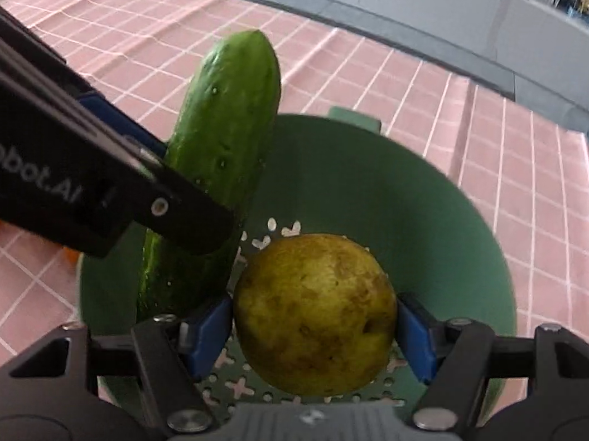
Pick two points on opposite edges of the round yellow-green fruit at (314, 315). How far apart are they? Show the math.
Physical size ≈ 5.2 cm
Edges: (233, 315), (396, 315)
Size in pixels = 396 - 233 = 163 px
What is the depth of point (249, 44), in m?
0.137
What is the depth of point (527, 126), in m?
0.433
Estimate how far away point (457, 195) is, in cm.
22.3
